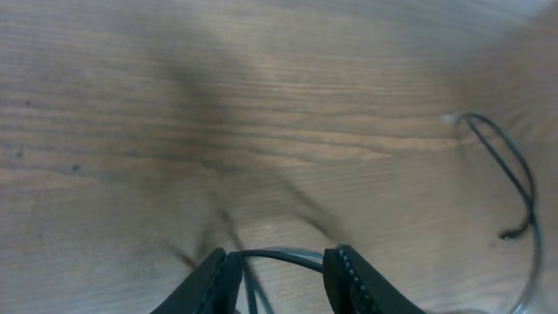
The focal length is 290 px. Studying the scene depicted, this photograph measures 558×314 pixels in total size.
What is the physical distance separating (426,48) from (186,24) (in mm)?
321

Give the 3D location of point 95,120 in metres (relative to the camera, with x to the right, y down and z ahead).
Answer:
(-0.147, -0.030, 0.231)

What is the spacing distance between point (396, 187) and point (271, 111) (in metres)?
0.16

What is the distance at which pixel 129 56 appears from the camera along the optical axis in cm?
25.5

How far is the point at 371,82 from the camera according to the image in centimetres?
34.6

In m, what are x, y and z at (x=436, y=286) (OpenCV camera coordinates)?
(0.164, 0.136, 0.296)

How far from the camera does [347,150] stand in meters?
0.31

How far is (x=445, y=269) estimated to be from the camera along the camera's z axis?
1.003 ft

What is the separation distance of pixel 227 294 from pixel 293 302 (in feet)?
0.59

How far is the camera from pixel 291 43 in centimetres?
32.2

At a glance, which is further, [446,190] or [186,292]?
[446,190]

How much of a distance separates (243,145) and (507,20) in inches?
21.39

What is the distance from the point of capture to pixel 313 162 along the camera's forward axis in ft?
0.94

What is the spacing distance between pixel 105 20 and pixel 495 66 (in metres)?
0.53

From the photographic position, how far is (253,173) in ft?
0.86

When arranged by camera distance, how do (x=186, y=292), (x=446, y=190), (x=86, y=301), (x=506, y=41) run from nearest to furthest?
(x=186, y=292) < (x=86, y=301) < (x=446, y=190) < (x=506, y=41)

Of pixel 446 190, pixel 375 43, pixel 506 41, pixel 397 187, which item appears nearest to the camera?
pixel 397 187

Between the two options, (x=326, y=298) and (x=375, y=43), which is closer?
(x=326, y=298)

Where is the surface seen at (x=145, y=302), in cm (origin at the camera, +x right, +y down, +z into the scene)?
(-9.7, 10.5, 20.8)

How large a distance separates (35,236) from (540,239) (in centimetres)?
54.0

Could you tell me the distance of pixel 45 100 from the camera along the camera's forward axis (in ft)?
0.73

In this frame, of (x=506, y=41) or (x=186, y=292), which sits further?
(x=506, y=41)

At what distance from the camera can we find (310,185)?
0.28 meters
